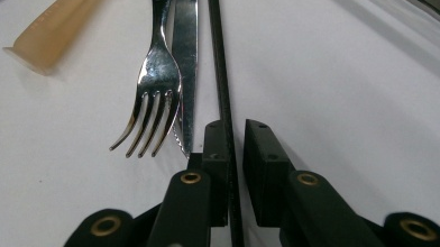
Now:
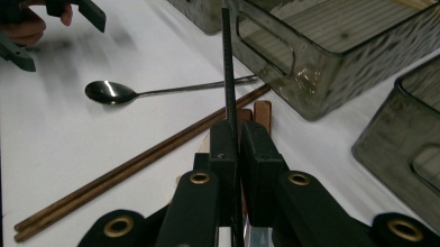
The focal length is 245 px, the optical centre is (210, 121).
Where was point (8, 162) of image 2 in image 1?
out of view
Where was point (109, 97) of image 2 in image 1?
out of view
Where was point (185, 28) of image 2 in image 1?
out of view
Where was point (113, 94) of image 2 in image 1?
out of view
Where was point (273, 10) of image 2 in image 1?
out of view
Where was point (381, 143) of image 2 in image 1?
out of view
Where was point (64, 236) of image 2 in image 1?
out of view
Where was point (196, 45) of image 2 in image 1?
out of view
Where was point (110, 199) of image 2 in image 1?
[8, 5]
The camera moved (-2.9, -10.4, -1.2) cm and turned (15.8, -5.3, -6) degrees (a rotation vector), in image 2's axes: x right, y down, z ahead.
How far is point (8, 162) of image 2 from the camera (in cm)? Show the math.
In image 1: out of view, so can't triangulate
Depth by eye ≈ 23.3 cm
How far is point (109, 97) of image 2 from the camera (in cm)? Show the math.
In image 1: out of view, so can't triangulate
Depth by eye ≈ 25.7 cm
